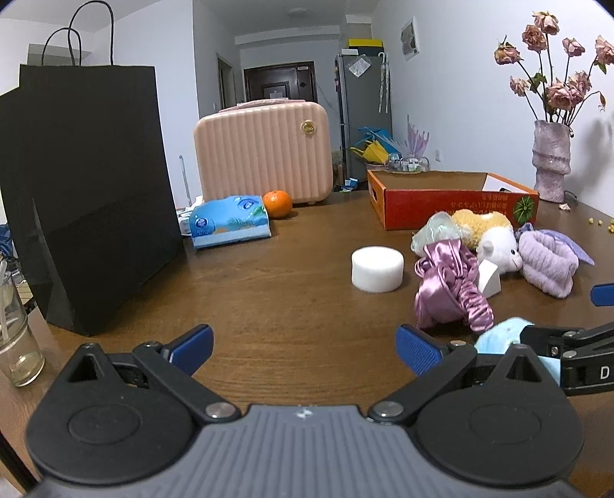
Query: At what distance from the camera does the desk at (291, 290) appear?
Result: About 1.1 ft.
Query: Report the depth value at the spot at (526, 247).
Result: About 0.9 ft.
Query: Find the distance between the spot at (241, 41) and the camera.
Result: About 11.9 ft.
Query: What is the depth value of the spot at (411, 307)?
Result: About 0.9 ft.
